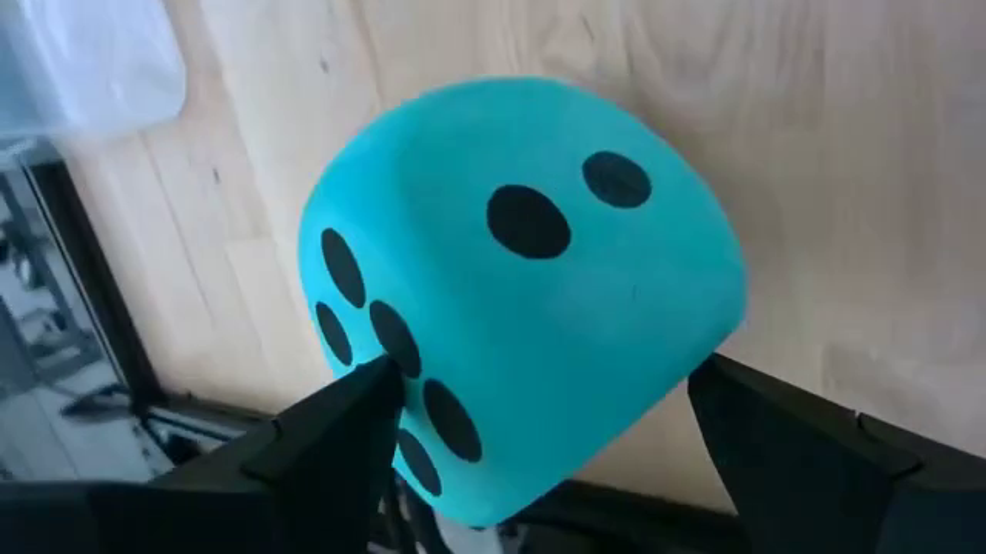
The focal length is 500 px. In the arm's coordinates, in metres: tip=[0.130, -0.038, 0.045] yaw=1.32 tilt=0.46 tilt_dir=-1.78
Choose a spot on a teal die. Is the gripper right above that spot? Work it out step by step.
Teal die: at (518, 285)
Where the gripper would land: (543, 369)
Gap right in the image ≈ 0.003 m
Gap up in the image ≈ 0.028 m
Image right, in the arm's axes = (cos(yaw), sin(yaw)) = (cos(1.32), sin(1.32)) = (0.248, 0.969)
Image up, in the arm's axes = (-sin(yaw), cos(yaw)) = (-0.969, 0.248)
Move = gap right × image right + gap up × image up = 0.003 × (0.248, 0.969) + 0.028 × (-0.969, 0.248) = (-0.026, 0.010) m
Target = tip + move = (0.130, -0.038) + (-0.026, 0.010) = (0.104, -0.028) m
Distance to move = √((-0.026)² + 0.010²) = 0.028 m
Lined up (within 0.02 m)? 0.028 ≥ 0.02, so no
